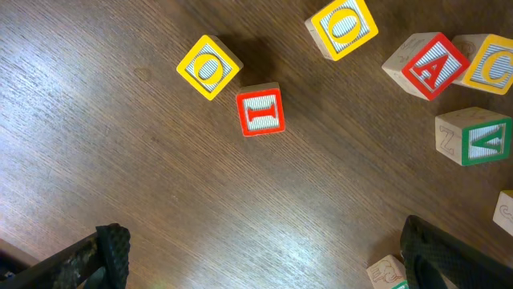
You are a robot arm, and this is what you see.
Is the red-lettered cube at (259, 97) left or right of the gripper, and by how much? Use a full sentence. With respect to the gripper tips, the lateral displacement of the red-lettered cube at (259, 97) is 0.2 cm right.
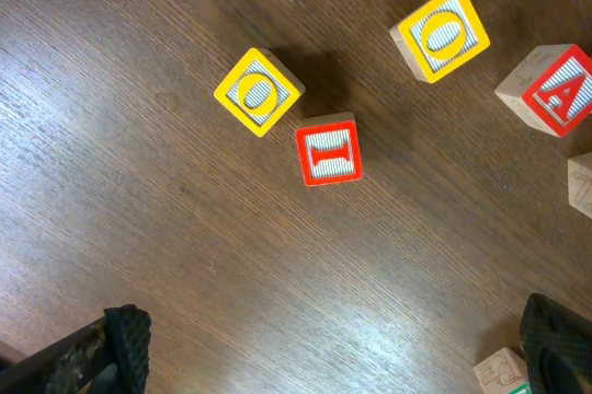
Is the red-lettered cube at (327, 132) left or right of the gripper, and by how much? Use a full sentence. With respect to the gripper tips, the lateral displacement of the red-lettered cube at (327, 132) is 0.2 cm right.
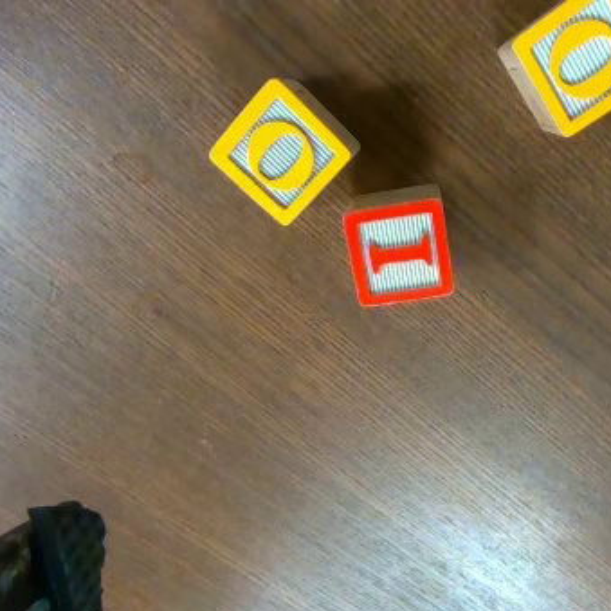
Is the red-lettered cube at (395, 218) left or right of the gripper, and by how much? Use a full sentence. With respect to the gripper tips, the lateral displacement of the red-lettered cube at (395, 218) is 0.2 cm right.
